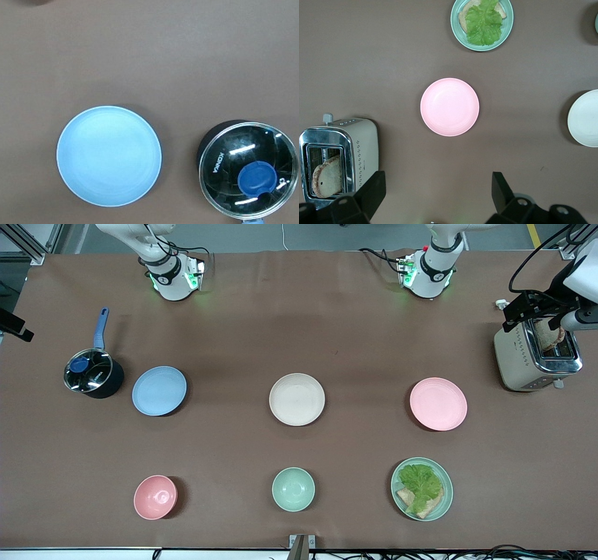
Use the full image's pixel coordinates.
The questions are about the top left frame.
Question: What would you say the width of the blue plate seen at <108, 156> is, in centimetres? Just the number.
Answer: 20.4

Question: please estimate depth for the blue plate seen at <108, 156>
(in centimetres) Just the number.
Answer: 65.6

